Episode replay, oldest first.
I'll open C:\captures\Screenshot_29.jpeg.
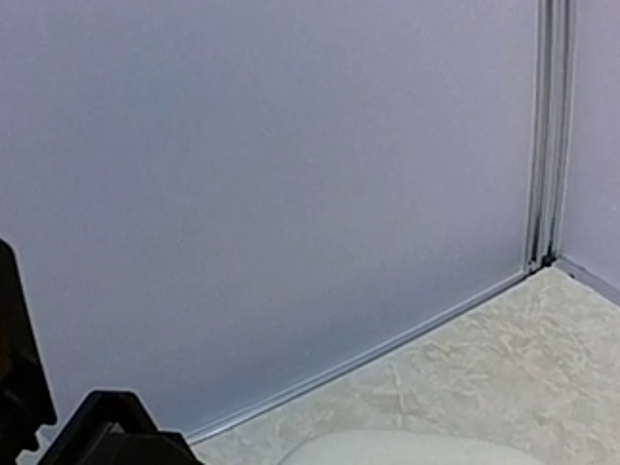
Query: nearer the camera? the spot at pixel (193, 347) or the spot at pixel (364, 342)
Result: the spot at pixel (193, 347)
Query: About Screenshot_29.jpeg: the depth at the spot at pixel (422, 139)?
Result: roughly 25.7 inches
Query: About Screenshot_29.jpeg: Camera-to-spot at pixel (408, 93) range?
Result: roughly 24.4 inches
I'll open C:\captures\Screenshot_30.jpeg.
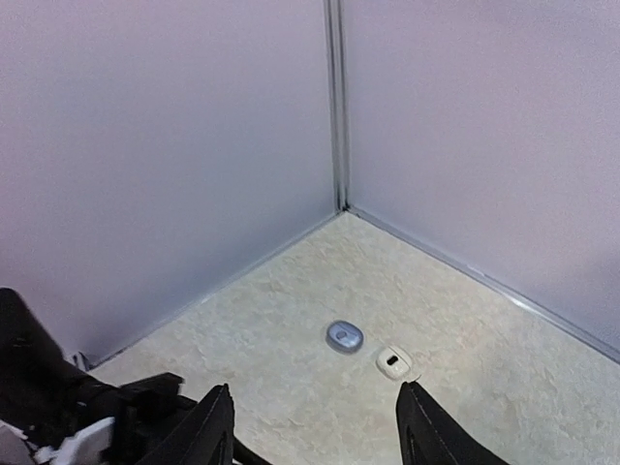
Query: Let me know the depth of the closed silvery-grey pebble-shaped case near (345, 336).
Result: roughly 20.3 inches
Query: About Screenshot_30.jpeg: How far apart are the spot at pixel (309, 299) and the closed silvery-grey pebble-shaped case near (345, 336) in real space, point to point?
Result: roughly 4.8 inches
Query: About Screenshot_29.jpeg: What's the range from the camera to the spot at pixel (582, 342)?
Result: roughly 25.7 inches
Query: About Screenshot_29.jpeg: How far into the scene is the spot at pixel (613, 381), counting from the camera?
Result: roughly 23.4 inches
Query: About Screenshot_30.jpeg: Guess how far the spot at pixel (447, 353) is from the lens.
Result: roughly 19.4 inches
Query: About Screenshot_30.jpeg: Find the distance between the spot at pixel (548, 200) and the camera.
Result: roughly 18.0 inches
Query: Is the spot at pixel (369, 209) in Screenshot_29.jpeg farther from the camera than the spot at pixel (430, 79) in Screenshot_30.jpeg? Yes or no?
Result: yes
